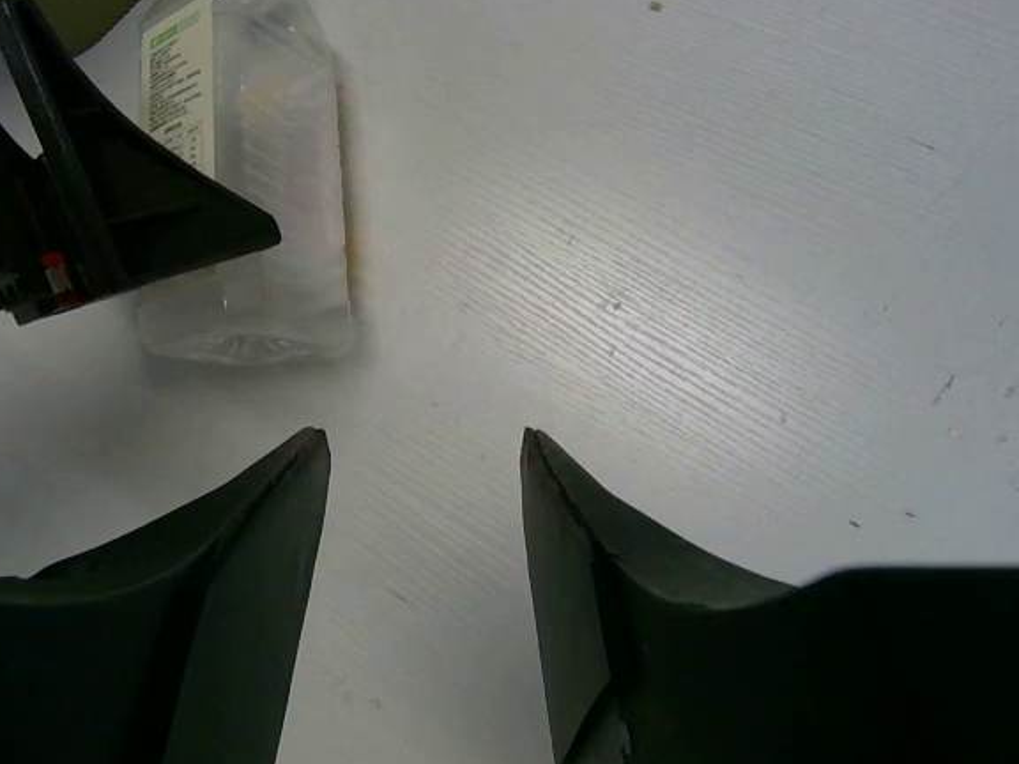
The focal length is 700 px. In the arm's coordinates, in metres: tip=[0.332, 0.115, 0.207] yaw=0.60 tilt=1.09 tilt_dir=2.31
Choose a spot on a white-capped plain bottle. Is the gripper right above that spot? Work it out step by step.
White-capped plain bottle: at (237, 92)
Spot straight below the gripper: (545, 473)
Offset right in the image ≈ -0.132 m
Offset up in the image ≈ 0.175 m
Image right, in the arm's axes = (cos(yaw), sin(yaw)) = (cos(0.60), sin(0.60)) = (0.825, 0.565)
Image up, in the arm's axes = (-sin(yaw), cos(yaw)) = (-0.565, 0.825)
Move = offset right × image right + offset up × image up = -0.132 × (0.825, 0.565) + 0.175 × (-0.565, 0.825) = (-0.208, 0.070) m
Target = tip + move = (0.332, 0.115) + (-0.208, 0.070) = (0.124, 0.185) m
Length of the move = √((-0.208)² + 0.070²) = 0.219 m
Lined up (within 0.02 m)? 0.219 ≥ 0.02, so no
